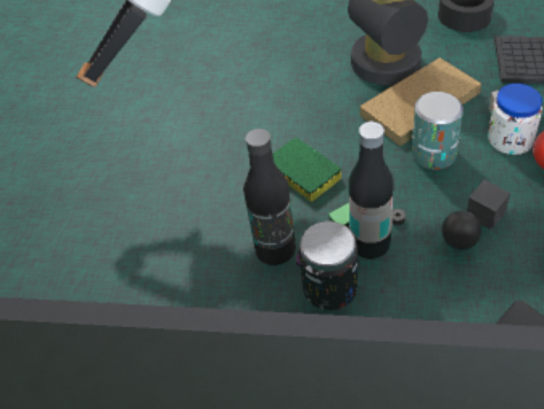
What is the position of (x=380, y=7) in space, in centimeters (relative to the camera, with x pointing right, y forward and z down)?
(18.6, 109.9, -33.8)

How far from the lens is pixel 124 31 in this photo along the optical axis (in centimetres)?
90.4

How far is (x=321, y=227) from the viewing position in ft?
2.858

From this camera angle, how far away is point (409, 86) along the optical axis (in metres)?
1.156

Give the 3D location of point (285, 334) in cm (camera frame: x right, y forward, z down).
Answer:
(1.2, 53.1, 10.0)

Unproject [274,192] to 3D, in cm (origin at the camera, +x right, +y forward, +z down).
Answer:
(0.4, 86.0, -1.6)

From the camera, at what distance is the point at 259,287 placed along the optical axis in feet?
3.123

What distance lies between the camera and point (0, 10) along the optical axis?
1.472m

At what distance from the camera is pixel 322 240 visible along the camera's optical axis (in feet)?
2.815

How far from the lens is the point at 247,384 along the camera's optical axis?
1.988 ft

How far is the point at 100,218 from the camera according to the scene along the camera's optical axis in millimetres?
1064

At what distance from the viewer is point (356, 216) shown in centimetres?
89.9
